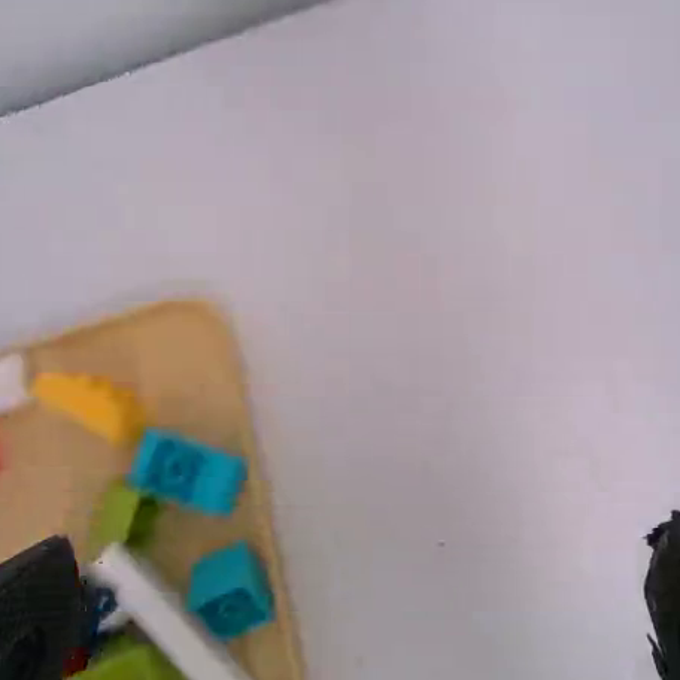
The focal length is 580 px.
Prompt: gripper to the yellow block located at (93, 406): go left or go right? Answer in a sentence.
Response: In this image, the yellow block located at (93, 406) sits on the gripper's left.

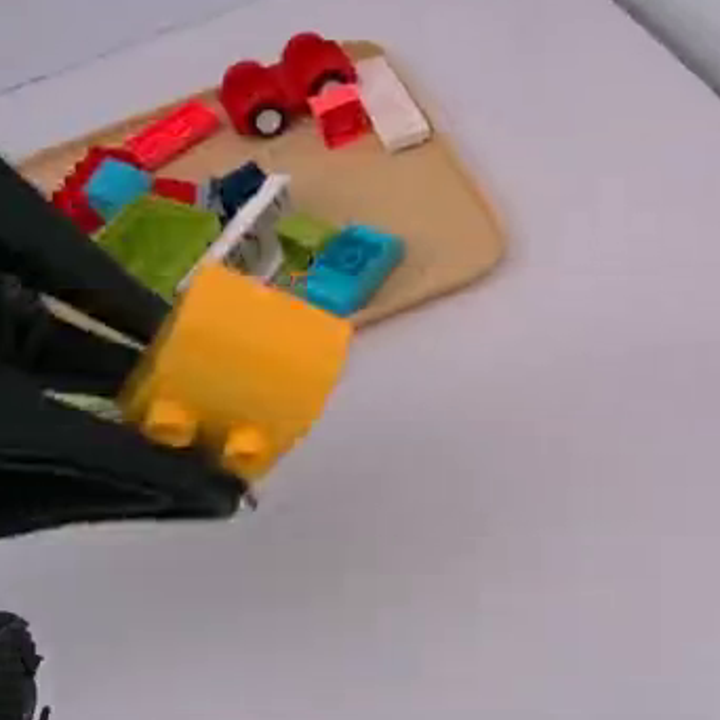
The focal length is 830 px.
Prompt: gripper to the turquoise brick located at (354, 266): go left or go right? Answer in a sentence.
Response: In this image, the turquoise brick located at (354, 266) sits on the gripper's left.

